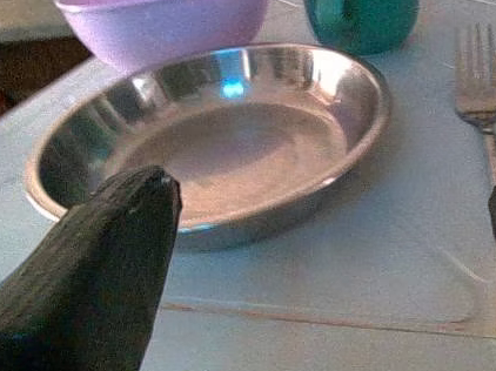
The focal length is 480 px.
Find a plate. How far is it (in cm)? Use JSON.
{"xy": [255, 126], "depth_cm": 24.8}
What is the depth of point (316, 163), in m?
0.212
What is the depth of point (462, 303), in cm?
14.4
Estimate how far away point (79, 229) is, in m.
0.070
